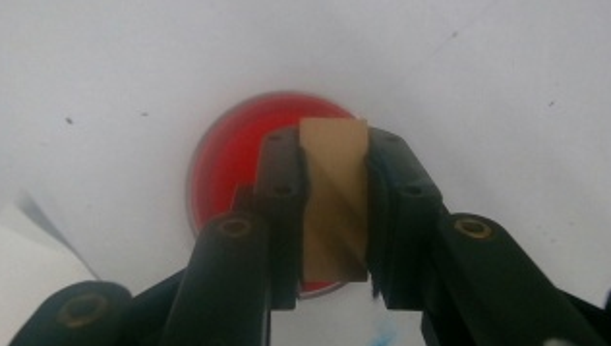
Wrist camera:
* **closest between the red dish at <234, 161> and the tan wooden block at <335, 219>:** The tan wooden block.
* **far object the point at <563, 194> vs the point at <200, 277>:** The point at <563, 194>.
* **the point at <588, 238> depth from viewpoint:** 0.183 metres.
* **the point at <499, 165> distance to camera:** 0.185 metres.
